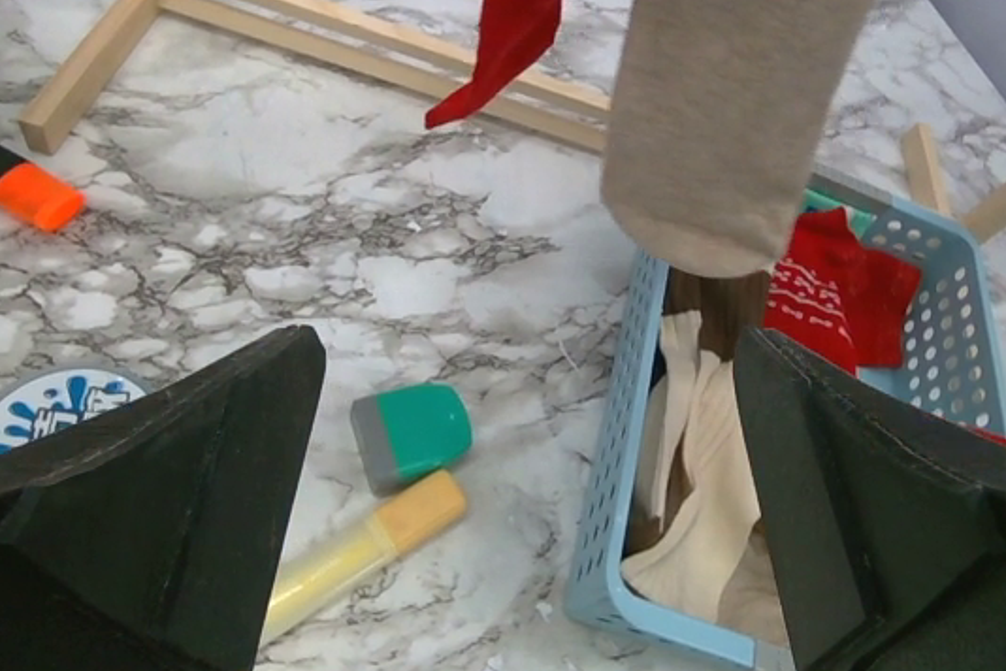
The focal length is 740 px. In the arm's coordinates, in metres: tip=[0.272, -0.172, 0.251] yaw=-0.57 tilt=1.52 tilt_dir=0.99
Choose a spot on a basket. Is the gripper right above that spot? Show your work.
Basket: pixel (950, 376)
Going straight down, the gripper lands at: (374, 598)
Gap right in the picture ≈ 0.317 m
Gap up in the picture ≈ 0.134 m
Picture right, in the arm's axes = (cos(yaw), sin(yaw)) = (cos(-0.57), sin(-0.57)) = (0.842, -0.540)
Picture up, in the arm's axes = (-sin(yaw), cos(yaw)) = (0.540, 0.842)
Move = gap right × picture right + gap up × picture up = 0.317 × (0.842, -0.540) + 0.134 × (0.540, 0.842) = (0.339, -0.058) m
Goal = tip + move = (0.272, -0.172) + (0.339, -0.058) = (0.611, -0.230) m
Distance to move = √(0.339² + (-0.058)²) = 0.344 m
Lined up (within 0.02 m)? 0.344 ≥ 0.02, so no
